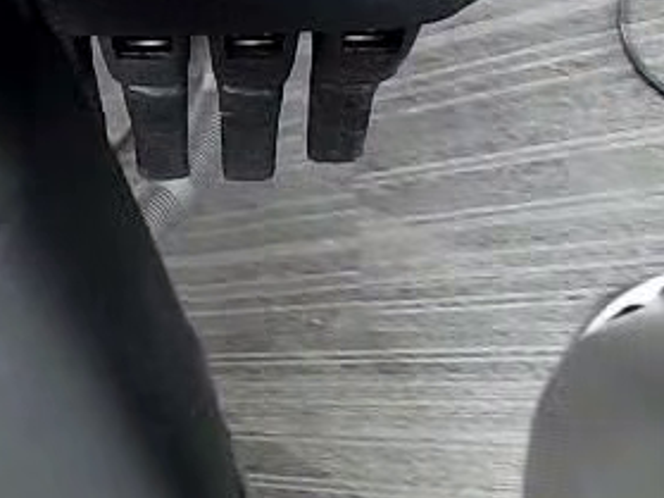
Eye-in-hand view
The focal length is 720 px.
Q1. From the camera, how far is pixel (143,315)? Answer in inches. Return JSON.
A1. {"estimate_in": 2.4}

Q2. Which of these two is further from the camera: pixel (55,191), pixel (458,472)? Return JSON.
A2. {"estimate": "pixel (458,472)"}

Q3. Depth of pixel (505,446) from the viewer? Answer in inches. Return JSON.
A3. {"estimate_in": 23.9}

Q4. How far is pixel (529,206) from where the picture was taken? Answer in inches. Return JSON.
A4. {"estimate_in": 23.8}

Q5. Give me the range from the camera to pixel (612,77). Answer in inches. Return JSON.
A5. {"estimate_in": 23.0}

